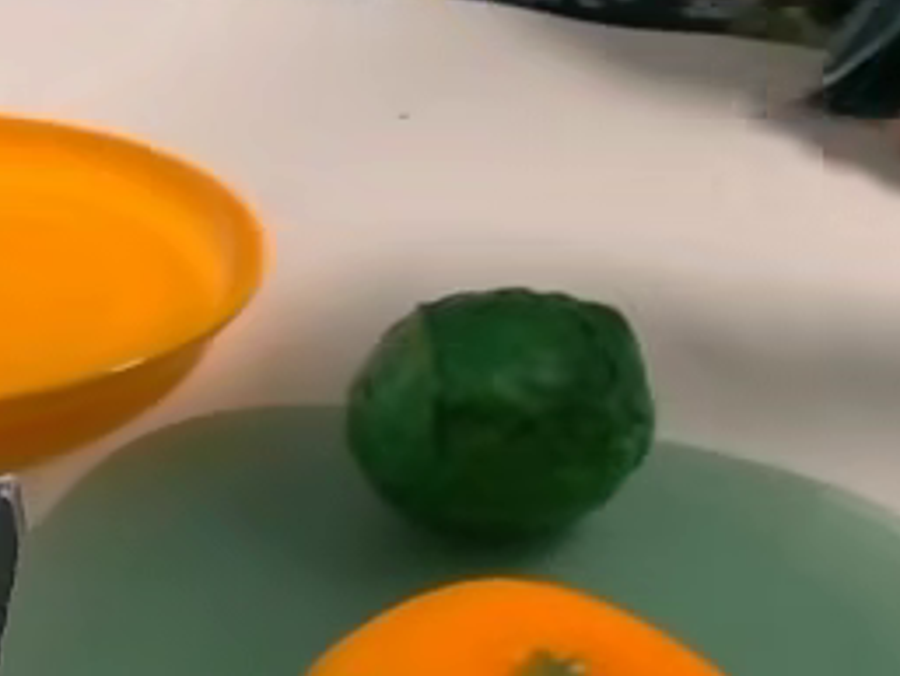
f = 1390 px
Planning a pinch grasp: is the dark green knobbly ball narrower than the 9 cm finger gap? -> yes
